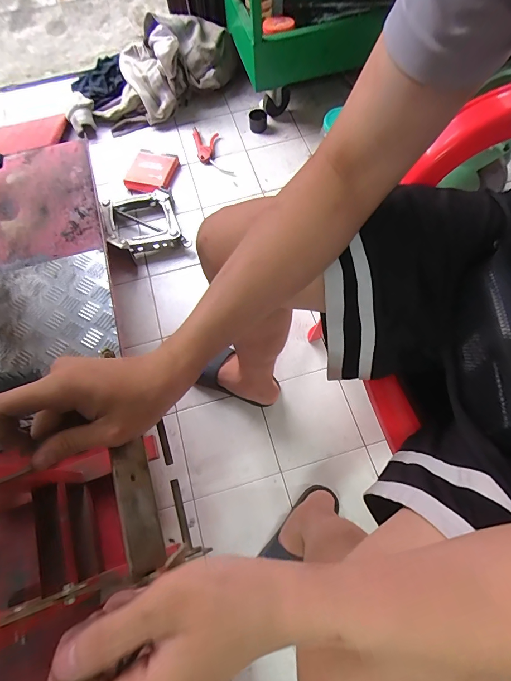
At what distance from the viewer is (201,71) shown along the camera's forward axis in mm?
1145

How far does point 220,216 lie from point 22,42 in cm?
161.9

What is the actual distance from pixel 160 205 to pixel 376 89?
887 millimetres

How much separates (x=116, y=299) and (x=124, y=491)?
78.6 cm

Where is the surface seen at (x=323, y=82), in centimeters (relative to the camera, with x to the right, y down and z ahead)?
(23.1, -87.2, 118.9)

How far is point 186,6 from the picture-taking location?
112.5 cm

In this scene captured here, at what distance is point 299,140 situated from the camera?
45.00 inches

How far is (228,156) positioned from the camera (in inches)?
44.58

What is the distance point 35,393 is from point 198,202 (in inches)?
37.22

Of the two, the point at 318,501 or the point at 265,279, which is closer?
the point at 265,279

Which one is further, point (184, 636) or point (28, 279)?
point (28, 279)

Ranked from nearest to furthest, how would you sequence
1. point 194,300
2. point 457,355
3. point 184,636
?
point 184,636 < point 457,355 < point 194,300

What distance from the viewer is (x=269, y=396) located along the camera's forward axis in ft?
2.603

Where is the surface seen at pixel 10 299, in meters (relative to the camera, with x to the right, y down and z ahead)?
(-0.520, -0.087, 0.747)

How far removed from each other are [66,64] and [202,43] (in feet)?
1.963

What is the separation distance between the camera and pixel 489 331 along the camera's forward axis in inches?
12.49

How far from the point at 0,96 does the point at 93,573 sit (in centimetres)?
145.9

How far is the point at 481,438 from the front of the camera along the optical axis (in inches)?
12.63

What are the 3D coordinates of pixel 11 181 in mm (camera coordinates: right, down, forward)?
(-591, -385, 853)

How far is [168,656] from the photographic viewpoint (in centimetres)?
16.9

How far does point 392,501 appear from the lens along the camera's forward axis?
0.349m

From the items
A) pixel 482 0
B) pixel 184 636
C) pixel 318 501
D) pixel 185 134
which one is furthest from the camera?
pixel 185 134
